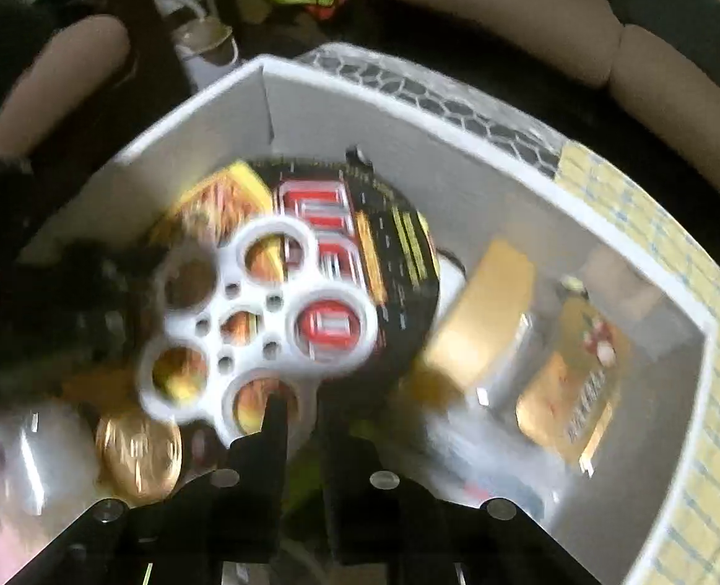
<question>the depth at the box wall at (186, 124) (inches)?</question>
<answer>7.3 inches</answer>
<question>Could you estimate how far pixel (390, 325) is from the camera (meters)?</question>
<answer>0.183 meters</answer>
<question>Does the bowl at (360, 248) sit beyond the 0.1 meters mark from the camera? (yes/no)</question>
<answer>yes</answer>
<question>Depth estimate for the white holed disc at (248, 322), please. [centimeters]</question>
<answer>17.0 centimeters</answer>
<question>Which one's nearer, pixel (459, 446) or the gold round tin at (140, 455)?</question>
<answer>the gold round tin at (140, 455)</answer>
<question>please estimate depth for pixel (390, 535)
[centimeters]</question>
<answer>6.8 centimeters</answer>
